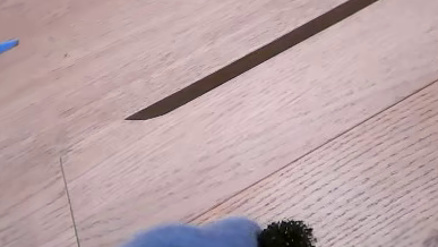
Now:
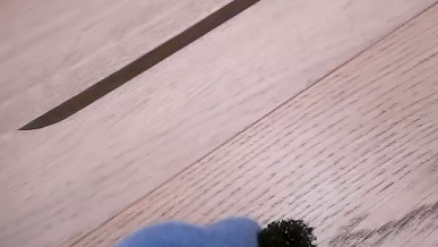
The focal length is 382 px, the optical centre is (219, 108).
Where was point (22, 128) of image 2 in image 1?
[129, 118]
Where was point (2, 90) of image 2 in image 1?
[107, 82]
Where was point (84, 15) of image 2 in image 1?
[177, 20]
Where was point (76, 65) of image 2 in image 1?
[173, 65]
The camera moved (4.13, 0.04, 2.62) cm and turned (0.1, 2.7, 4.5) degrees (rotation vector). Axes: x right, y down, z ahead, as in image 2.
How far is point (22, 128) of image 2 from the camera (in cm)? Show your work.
Match in image 1: (129, 118)
Lens distortion: small
With the camera's turn undone = (129, 118) rotated by (-0.1, -2.7, -4.5) degrees = (111, 127)
Parallax in x = 111 − 22 = 89 px
Pixels from centre = 111 − 219 = -108 px
Depth = (focal length × move right − pixels from centre × move ahead) ÷ parallax = (382 × 4.13 − (-108) × 2.62) ÷ 89 = (1577.66 − (-282.96)) ÷ 89 = 1860.62 ÷ 89 = 20.9 cm
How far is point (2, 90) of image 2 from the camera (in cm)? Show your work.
Match in image 1: (107, 82)
Lens distortion: small
With the camera's turn undone = (107, 82) rotated by (-0.1, -2.7, -4.5) degrees = (85, 92)
Parallax in x = 85 − 2 = 83 px
Pixels from centre = 85 − 219 = -134 px
Depth = (focal length × move right − pixels from centre × move ahead) ÷ parallax = (382 × 4.13 − (-134) × 2.62) ÷ 83 = (1577.66 − (-351.08)) ÷ 83 = 1928.74 ÷ 83 = 23.2 cm
